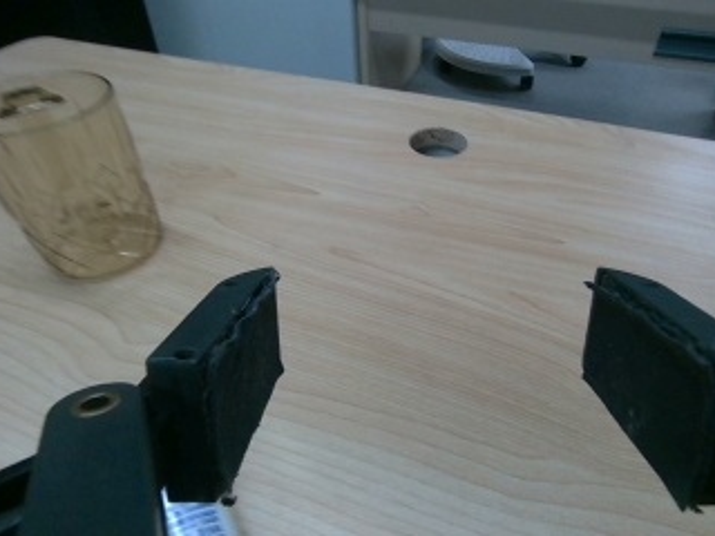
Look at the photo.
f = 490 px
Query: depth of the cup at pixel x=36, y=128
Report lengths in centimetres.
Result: about 22.8 cm
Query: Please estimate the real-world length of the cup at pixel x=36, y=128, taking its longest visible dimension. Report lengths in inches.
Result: about 4.6 in
